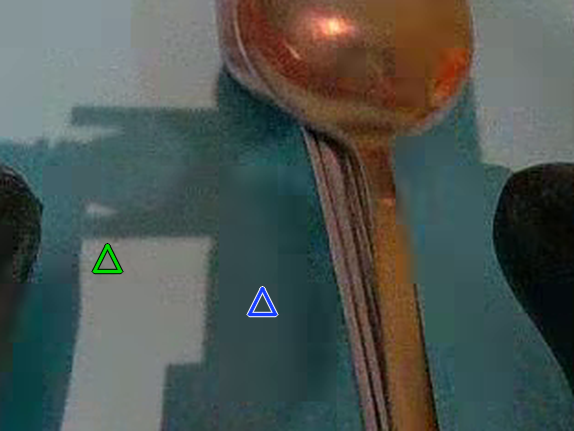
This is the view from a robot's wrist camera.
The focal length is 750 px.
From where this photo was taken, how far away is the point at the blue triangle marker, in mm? 112 mm.
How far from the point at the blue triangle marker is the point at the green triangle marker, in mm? 24 mm.
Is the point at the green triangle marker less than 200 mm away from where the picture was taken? Yes.
